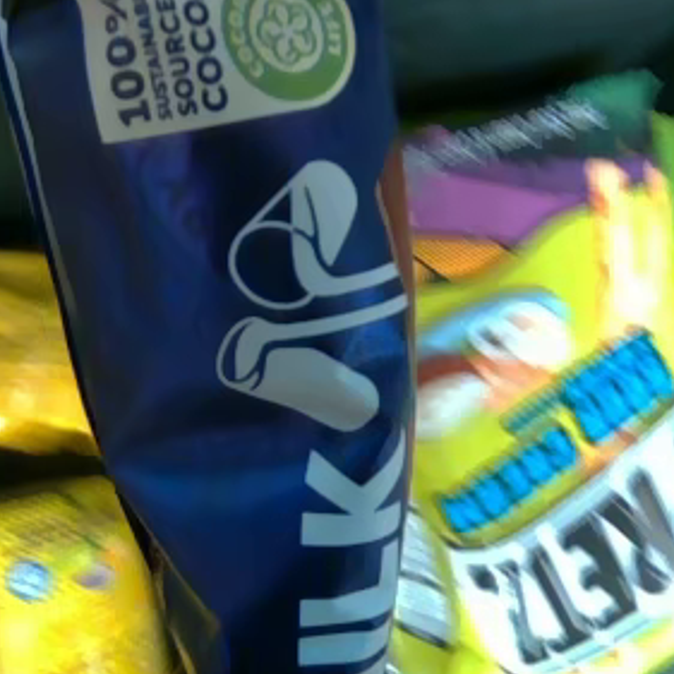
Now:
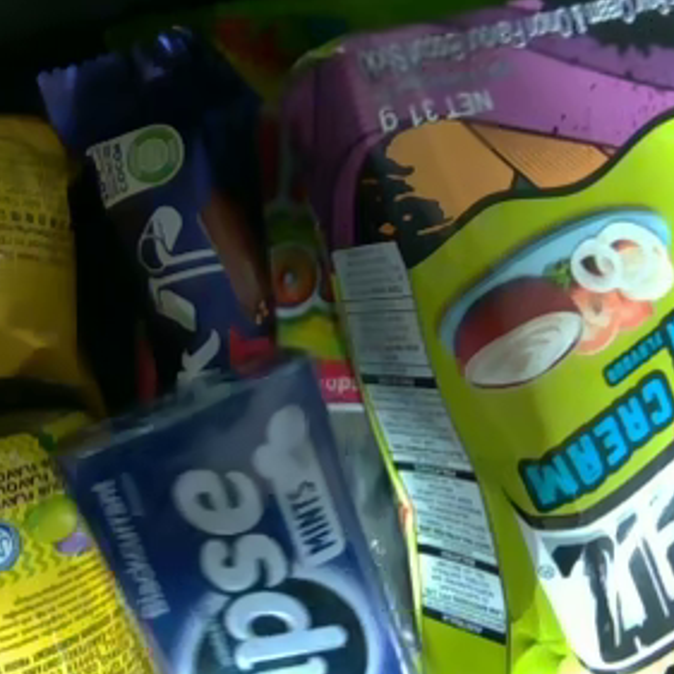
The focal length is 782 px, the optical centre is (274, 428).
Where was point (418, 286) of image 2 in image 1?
hidden
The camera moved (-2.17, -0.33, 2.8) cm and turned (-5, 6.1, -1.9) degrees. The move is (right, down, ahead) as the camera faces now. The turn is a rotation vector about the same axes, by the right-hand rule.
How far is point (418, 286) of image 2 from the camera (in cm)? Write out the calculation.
Match in image 1: hidden, so can't triangulate
Depth ≈ 11.4 cm
